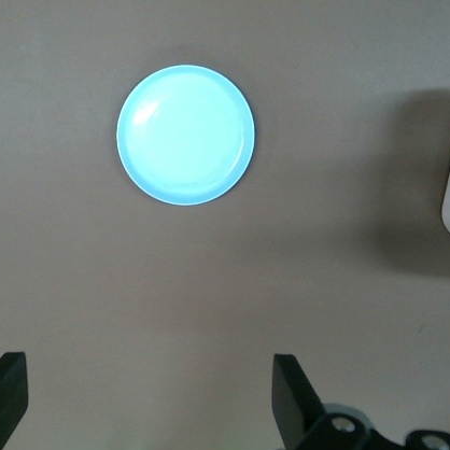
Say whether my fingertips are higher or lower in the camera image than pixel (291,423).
In the camera image, the fingertips appear higher than pixel (291,423).

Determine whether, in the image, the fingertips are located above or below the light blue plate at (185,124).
In the image, the fingertips are below the light blue plate at (185,124).

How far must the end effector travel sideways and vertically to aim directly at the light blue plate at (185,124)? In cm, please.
Pointing the fingers straight at the light blue plate at (185,124) calls for a shift of 2.3 cm right and 15.6 cm up.

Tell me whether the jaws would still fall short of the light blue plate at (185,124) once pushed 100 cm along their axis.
nope

